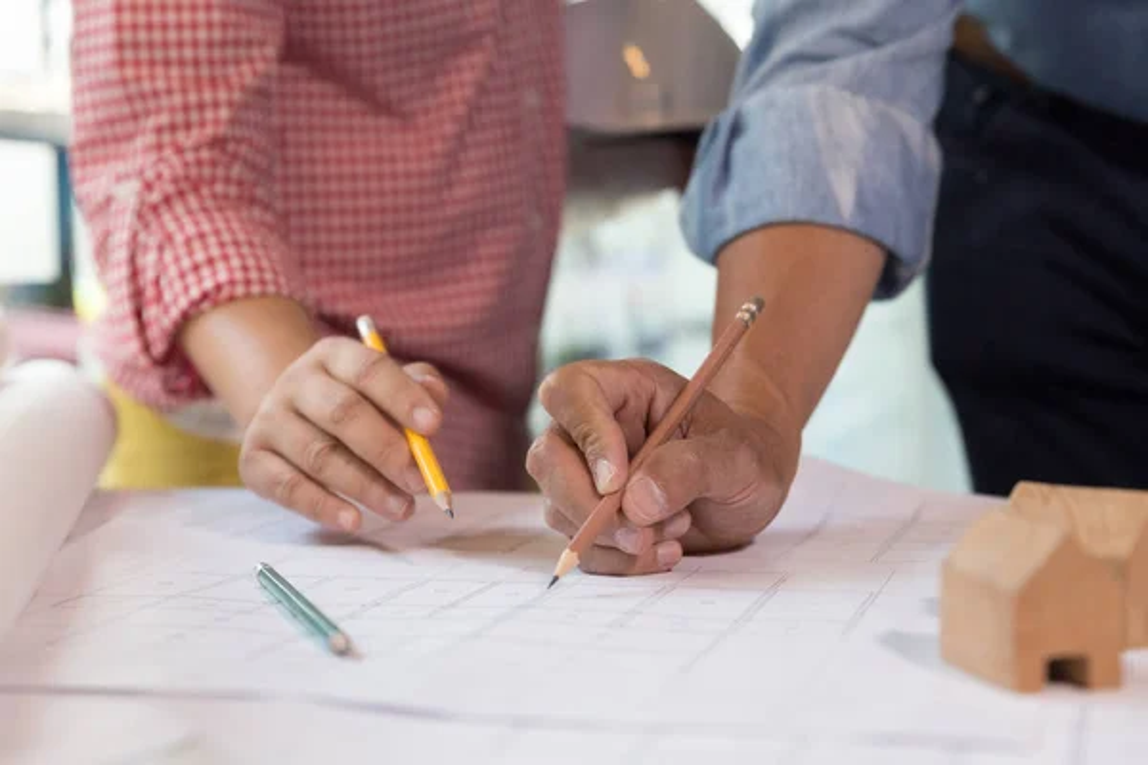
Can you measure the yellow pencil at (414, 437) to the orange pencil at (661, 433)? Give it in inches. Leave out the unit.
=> 5.3
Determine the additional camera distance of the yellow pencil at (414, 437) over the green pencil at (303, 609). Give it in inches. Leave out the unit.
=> 5.8
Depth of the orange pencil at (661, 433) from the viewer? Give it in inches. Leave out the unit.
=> 35.1
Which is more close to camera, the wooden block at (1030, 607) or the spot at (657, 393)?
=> wooden block at (1030, 607)
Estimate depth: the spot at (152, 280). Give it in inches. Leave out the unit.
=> 43.8
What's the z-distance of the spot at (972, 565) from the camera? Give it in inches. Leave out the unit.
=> 28.8
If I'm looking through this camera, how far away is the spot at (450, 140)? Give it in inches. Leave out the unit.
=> 50.5
